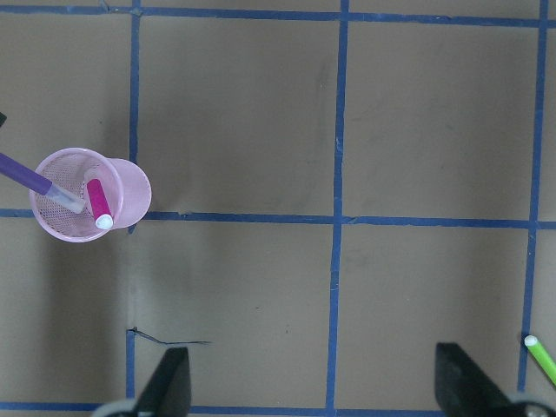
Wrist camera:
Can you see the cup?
Yes
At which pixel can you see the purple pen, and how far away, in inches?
(39, 182), 13.5 inches
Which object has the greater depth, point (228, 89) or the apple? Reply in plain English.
I can't tell, because I don't see any apple.
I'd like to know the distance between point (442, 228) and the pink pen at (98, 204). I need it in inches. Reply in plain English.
The actual distance between point (442, 228) and the pink pen at (98, 204) is close to 15.1 inches.
